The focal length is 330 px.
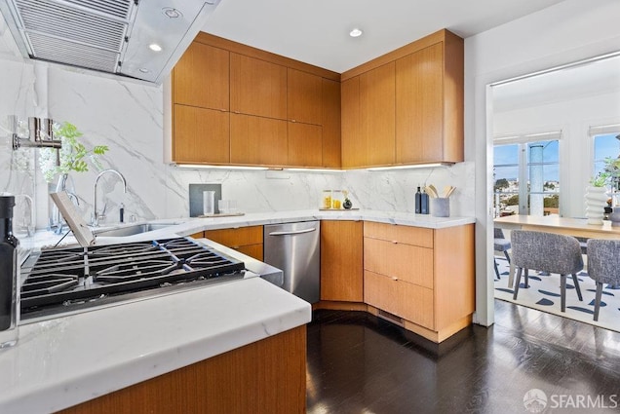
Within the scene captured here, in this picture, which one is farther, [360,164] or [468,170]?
[360,164]

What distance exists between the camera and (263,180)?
3391 millimetres

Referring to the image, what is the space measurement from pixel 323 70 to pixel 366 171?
1191mm

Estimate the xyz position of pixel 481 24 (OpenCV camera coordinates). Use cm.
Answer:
(135, -144, 259)

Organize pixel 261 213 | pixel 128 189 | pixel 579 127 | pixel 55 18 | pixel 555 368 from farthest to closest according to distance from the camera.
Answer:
1. pixel 579 127
2. pixel 261 213
3. pixel 128 189
4. pixel 555 368
5. pixel 55 18

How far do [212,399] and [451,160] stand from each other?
8.75 feet

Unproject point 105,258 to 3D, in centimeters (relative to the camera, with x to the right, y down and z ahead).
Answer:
(-68, 17, 109)

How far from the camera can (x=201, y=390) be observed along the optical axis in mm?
570

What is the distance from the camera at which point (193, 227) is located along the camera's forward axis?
215 centimetres

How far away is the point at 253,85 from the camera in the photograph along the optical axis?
9.96 feet

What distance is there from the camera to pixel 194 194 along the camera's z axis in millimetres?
2988

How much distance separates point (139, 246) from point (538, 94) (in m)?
5.55

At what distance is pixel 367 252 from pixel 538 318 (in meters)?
1.59

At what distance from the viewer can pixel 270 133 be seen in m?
3.15

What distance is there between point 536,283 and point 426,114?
2.57m

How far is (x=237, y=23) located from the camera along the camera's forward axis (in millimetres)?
2596

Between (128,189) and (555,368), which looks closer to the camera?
(555,368)

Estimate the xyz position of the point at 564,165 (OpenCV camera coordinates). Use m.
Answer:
(3.90, -0.64, 5.01)

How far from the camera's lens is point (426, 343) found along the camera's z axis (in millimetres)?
2453

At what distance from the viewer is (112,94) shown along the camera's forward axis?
102 inches

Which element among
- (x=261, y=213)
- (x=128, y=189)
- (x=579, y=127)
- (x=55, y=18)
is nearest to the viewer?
(x=55, y=18)

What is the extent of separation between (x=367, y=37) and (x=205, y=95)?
57.8 inches

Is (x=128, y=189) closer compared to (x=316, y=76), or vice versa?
(x=128, y=189)
